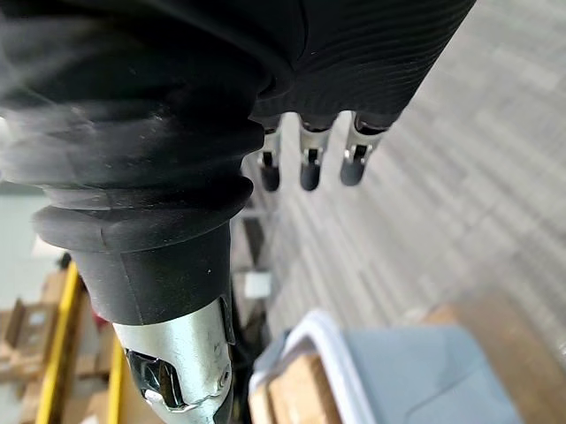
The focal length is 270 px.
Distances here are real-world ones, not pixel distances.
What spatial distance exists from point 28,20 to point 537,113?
74.3 cm

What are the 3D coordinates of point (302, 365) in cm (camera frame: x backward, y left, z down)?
(-40.6, -3.8, 21.3)

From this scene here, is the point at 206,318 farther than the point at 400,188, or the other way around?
the point at 400,188

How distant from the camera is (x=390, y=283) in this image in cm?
85.8

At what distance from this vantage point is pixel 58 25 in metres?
0.036

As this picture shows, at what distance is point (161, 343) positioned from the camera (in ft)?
0.228

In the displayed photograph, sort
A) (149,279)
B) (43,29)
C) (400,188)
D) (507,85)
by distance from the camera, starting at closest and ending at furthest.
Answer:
1. (43,29)
2. (149,279)
3. (507,85)
4. (400,188)

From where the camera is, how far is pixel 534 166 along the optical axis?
0.522 m

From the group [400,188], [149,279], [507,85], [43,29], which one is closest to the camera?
[43,29]

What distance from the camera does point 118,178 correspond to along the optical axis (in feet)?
0.159

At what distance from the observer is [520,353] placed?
55.2cm

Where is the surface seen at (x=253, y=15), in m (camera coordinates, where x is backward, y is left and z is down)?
(-0.047, 0.004, -0.036)

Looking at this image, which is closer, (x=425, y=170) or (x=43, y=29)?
(x=43, y=29)

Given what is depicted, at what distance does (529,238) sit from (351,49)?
682 millimetres

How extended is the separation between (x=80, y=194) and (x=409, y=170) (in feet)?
2.778

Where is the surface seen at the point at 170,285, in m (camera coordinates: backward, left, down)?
(-0.064, 0.025, 0.015)

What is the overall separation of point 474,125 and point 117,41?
77.0cm

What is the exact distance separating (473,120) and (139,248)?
30.50 inches

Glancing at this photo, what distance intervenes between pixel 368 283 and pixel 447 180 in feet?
1.410

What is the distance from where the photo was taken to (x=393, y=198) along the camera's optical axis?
0.825 m

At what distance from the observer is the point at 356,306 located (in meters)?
1.004

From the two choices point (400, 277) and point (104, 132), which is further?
point (400, 277)

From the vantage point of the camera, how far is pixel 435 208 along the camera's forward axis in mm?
709
